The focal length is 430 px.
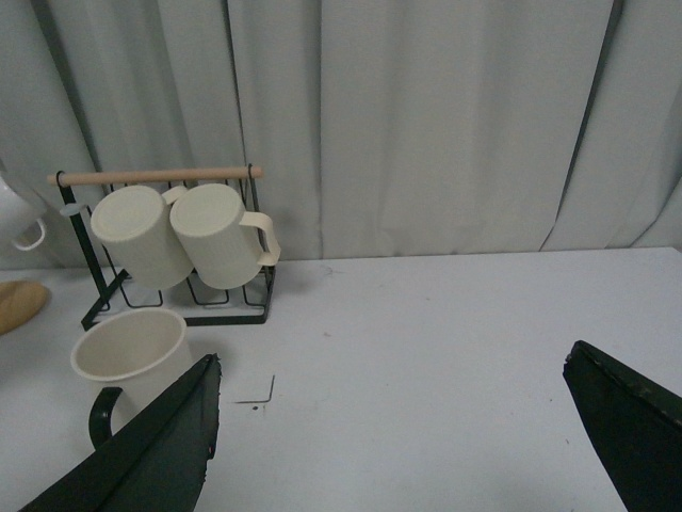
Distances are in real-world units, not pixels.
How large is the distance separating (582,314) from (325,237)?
352 mm

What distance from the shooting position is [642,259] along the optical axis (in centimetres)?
63.4

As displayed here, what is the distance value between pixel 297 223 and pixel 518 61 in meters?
0.34

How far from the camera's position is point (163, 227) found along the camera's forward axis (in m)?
0.43

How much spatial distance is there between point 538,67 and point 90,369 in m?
0.55

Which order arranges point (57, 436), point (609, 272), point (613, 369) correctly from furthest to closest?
point (609, 272) > point (57, 436) > point (613, 369)

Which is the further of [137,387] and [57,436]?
[57,436]

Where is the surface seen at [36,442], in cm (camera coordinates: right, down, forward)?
(-27.9, 16.5, 38.4)

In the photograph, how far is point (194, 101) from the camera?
48.9 cm

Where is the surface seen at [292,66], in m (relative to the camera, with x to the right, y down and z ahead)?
(-0.055, -0.218, 0.473)

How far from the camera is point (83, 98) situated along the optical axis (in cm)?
50.0

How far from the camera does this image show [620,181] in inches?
22.39

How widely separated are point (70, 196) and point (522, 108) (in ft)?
1.78

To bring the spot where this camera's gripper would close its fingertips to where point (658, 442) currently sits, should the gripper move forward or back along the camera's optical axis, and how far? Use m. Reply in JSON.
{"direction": "back", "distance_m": 0.027}

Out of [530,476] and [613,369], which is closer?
[613,369]

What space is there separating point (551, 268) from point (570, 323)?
5.13 inches

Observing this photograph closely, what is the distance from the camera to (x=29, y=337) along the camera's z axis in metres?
0.51

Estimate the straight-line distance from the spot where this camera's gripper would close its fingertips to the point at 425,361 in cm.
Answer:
38.2

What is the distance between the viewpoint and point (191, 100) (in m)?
0.49

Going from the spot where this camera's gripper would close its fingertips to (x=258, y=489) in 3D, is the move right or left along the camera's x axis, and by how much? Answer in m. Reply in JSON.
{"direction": "left", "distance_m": 0.075}

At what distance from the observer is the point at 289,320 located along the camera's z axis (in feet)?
1.73

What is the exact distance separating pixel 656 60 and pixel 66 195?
688 millimetres

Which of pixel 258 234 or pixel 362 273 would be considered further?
pixel 362 273

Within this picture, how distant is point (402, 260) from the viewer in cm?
64.7

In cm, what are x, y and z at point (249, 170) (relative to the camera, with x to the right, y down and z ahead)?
(-10.4, -10.4, 48.3)

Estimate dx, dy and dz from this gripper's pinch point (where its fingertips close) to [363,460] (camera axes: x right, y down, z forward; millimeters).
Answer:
(11, 148, 262)

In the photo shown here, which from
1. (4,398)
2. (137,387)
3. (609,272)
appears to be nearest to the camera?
(137,387)
